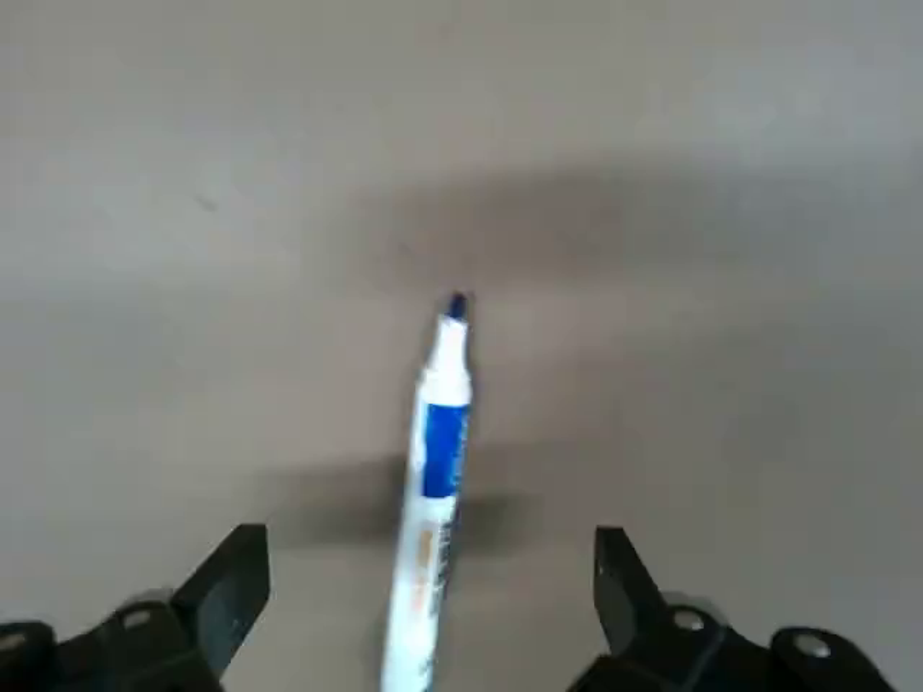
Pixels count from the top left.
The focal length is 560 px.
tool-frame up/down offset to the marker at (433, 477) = Up 13 mm.
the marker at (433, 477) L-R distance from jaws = Left 1 mm.
